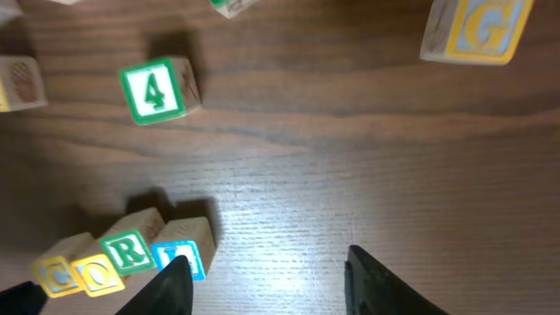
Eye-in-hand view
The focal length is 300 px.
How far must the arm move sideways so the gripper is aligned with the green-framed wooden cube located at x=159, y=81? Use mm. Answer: 53 millimetres left
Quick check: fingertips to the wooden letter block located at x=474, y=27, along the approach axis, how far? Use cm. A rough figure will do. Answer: roughly 7 centimetres
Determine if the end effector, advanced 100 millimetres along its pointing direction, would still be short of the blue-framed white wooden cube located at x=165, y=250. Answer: no
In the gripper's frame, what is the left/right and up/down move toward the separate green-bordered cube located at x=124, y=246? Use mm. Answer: 87 millimetres left, 55 millimetres down
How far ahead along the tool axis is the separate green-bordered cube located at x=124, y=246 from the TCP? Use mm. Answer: roughly 79 millimetres
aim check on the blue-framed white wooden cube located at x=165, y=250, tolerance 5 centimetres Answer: no
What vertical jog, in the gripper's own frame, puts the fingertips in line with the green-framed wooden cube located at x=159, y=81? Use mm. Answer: 46 millimetres up
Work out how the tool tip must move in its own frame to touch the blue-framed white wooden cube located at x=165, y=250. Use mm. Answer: 60 millimetres left, 56 millimetres down, 77 millimetres forward
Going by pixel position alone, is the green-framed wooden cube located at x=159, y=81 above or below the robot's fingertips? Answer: above
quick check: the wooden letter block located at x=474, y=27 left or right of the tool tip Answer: right
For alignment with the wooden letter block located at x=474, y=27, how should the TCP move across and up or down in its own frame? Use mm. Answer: 95 millimetres right, 72 millimetres up
